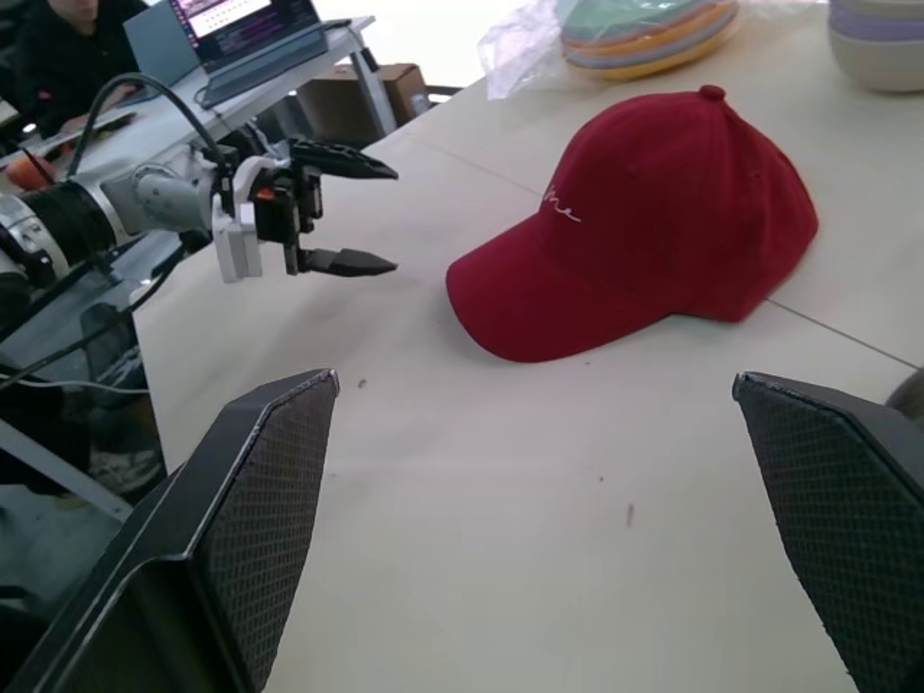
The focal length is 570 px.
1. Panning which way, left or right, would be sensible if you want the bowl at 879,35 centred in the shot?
right
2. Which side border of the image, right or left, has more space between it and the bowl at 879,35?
left
